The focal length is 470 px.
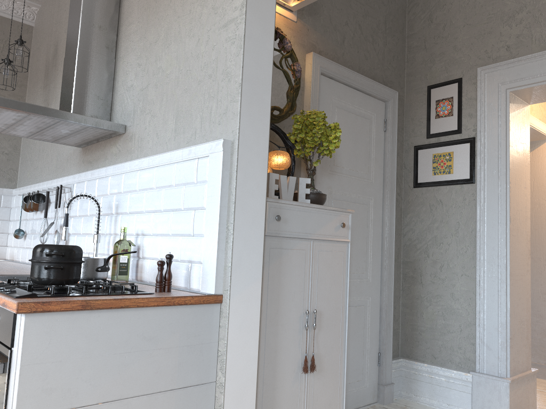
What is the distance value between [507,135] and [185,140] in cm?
215

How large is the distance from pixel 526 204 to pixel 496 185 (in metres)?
0.35

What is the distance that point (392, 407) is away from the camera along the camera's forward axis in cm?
328

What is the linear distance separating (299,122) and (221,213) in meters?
0.85

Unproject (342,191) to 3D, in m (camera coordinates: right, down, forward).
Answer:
(0.33, -0.09, 3.17)

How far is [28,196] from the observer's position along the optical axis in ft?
12.4

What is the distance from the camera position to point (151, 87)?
2665mm

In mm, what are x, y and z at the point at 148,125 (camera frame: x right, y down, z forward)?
(-811, -443, 2642)

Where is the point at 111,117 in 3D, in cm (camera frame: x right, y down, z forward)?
(-117, -56, 304)

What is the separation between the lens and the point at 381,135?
3516mm

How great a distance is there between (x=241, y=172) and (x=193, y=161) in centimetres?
29

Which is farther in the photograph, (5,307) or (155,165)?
(155,165)

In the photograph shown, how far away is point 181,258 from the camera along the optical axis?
85.4 inches

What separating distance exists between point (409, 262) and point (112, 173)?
2208mm

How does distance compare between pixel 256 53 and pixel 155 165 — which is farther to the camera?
pixel 155 165

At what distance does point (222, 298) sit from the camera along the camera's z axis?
1.98 metres

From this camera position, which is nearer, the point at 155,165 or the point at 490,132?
the point at 155,165

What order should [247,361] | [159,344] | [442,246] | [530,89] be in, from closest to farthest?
[159,344]
[247,361]
[530,89]
[442,246]

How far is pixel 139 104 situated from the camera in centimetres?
275

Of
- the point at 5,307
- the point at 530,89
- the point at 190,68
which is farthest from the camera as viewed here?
the point at 530,89

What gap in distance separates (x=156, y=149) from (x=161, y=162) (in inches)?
6.8

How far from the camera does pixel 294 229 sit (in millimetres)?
2288

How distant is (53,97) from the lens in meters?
3.96
